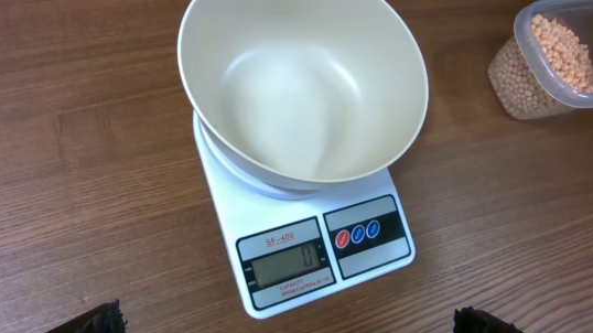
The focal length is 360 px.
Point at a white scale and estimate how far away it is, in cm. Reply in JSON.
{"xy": [315, 242], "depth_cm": 28.3}
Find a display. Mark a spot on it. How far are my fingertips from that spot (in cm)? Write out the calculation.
Where the fingertips would meet: pixel (294, 326), depth ≈ 9.5 cm
Display: pixel (277, 268), depth ≈ 27.1 cm
Ahead = object depth − fingertip depth = 27.1 − 9.5 = 17.6 cm
Right of the fingertips ≈ -1.5 cm
Down from the fingertips ≈ 1.8 cm
Distance = √(ahead² + right² + down²) = √(17.6² + (-1.5)² + 1.8²) = 17.8 cm
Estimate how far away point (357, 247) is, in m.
0.292
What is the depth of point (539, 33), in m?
0.350
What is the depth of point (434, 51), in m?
0.398
